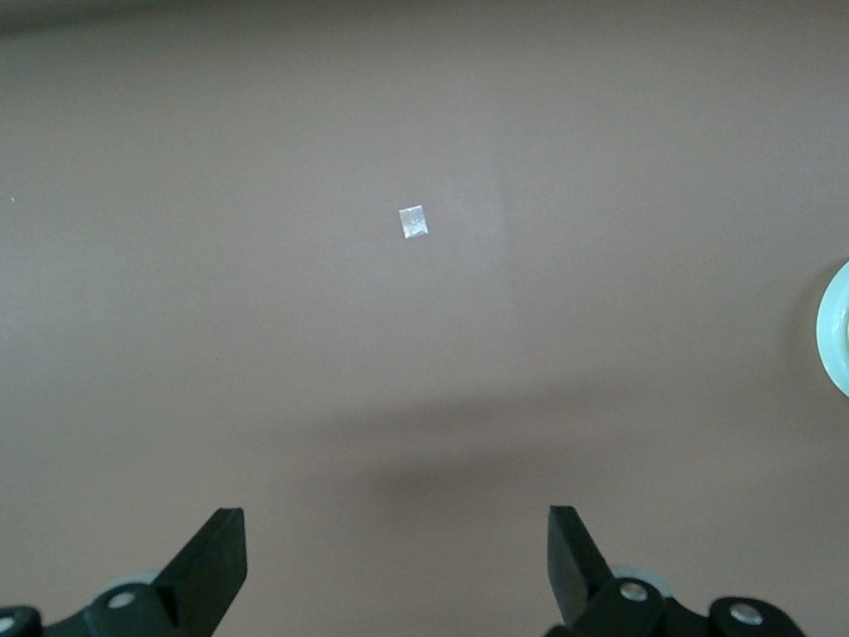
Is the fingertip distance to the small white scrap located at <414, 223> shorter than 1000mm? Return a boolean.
True
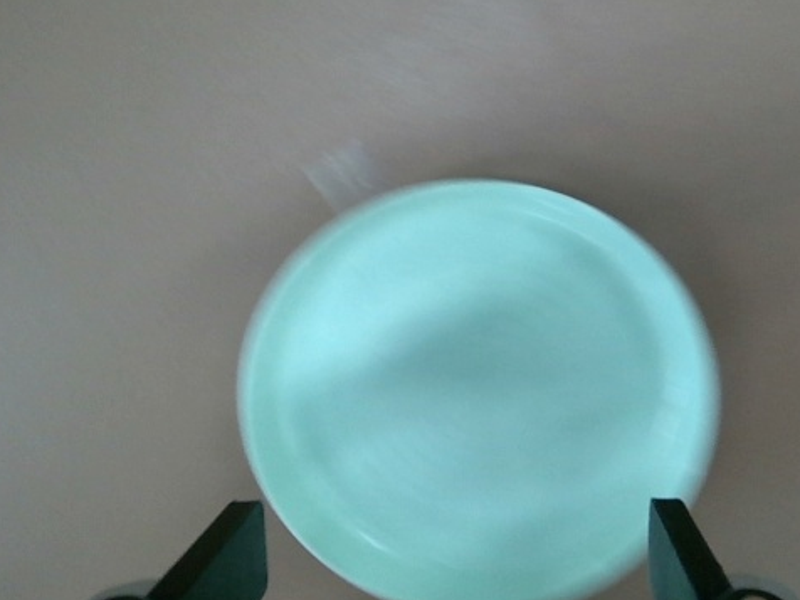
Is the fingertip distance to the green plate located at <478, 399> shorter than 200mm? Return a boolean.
True
